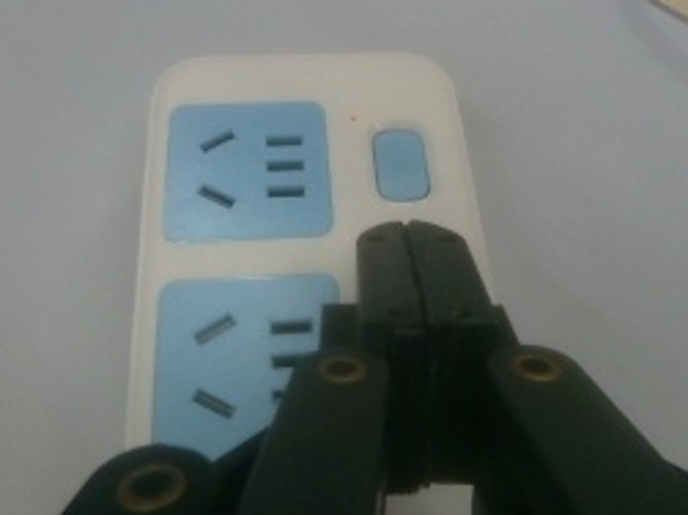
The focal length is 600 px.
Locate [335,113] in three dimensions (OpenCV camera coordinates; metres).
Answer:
(-0.002, -0.033, 0.134)

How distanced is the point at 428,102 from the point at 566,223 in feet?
0.174

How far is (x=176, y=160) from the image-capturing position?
0.417ft

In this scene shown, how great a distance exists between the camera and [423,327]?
7.8 cm

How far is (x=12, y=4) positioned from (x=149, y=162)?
98 millimetres

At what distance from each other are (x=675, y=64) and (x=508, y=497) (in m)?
0.171

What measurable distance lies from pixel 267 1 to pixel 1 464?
146 mm

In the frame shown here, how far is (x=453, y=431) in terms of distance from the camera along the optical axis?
0.080m

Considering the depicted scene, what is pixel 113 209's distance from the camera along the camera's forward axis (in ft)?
0.507

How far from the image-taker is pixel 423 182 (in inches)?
5.07

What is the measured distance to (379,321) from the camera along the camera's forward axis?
7.8cm

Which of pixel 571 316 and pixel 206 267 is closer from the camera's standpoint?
pixel 206 267

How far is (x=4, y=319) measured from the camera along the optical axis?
5.59 inches

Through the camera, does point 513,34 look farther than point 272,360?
Yes

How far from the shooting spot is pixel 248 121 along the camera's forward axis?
0.132m

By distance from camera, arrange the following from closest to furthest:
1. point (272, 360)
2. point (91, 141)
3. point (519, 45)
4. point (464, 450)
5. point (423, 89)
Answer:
point (464, 450), point (272, 360), point (423, 89), point (91, 141), point (519, 45)

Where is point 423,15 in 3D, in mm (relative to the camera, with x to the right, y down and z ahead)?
(26, -78, 187)

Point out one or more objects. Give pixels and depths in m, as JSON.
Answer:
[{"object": "top blue button", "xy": [398, 165], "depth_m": 0.130}, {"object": "white power strip", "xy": [302, 245], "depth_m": 0.121}]
